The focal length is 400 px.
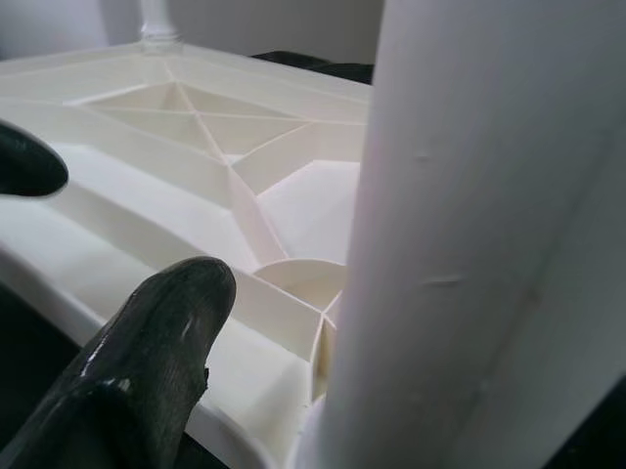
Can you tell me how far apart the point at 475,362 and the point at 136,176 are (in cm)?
22.9

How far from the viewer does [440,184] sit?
4.7 centimetres

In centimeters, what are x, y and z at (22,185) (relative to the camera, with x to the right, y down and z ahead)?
(-8.3, -1.2, 11.3)

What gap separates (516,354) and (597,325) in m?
0.012

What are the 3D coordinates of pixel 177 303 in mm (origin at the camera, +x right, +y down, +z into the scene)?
(-24, 13, 71)

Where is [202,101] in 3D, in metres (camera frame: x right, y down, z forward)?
(-0.093, -0.108, 0.336)

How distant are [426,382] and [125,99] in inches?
13.35

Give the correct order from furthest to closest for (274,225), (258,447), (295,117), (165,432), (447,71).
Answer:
1. (295,117)
2. (274,225)
3. (258,447)
4. (165,432)
5. (447,71)

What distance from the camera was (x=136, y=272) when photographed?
17.1cm

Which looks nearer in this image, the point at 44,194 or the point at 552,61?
the point at 552,61

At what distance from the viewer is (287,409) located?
4.43 inches

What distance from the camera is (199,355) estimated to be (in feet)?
0.245

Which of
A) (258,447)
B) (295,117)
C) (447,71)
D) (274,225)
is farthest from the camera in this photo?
(295,117)

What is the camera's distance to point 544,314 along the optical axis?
2.27 inches

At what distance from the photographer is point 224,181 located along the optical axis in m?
0.226

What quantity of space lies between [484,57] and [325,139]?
10.07 inches

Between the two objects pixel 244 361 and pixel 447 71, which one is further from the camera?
pixel 244 361

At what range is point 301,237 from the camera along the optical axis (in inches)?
7.99

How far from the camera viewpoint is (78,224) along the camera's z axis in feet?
0.634

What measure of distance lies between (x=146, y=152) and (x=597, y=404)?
0.249 meters

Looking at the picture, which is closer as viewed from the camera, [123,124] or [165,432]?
[165,432]

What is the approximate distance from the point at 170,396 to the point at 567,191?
0.064 meters

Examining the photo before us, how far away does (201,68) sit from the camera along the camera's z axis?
0.387m
